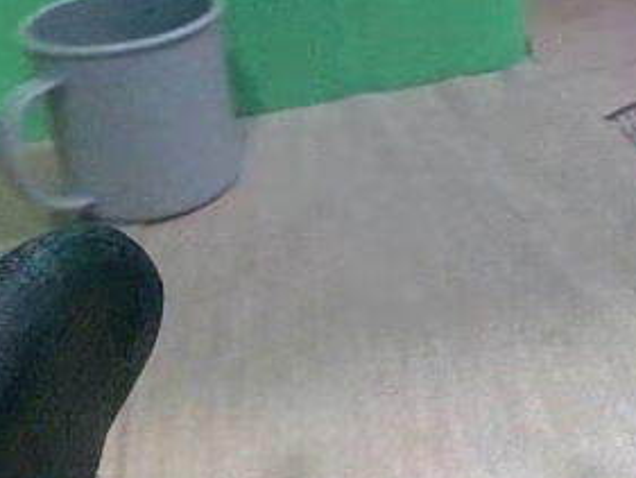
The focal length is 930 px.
60 cm — is the spot at [566, 227] closer than that to the camera? Answer: Yes
How far into the scene is the spot at [399, 123], counting from the camera? Answer in a sentence. Answer: The camera sees the spot at [399, 123] at a depth of 44.8 cm.
What's the front-to-back distance from the spot at [426, 404] to the spot at [517, 105], relative to the camera? Answer in a sentence. Answer: The spot at [517, 105] sits deeper in the scene than the spot at [426, 404], by 16.4 cm.
Distance of the spot at [557, 379] from the lens? Answer in a sentence. Answer: The distance from the camera to the spot at [557, 379] is 28.3 cm.
Tell me: the spot at [82, 3] or the spot at [510, 329], which is nearer the camera? Answer in a sentence. Answer: Of the spot at [82, 3] and the spot at [510, 329], the lower depth value goes to the spot at [510, 329].
Work out how far the spot at [566, 227] is from the spot at [82, 3]. Answer in a sentence. Answer: In the real scene, the spot at [566, 227] and the spot at [82, 3] are separated by 23.2 cm, point to point.
how far is the spot at [557, 379] from the spot at [426, 404] in real life
Answer in a sentence. Answer: The distance from the spot at [426, 404] to the spot at [557, 379] is 4.1 cm.
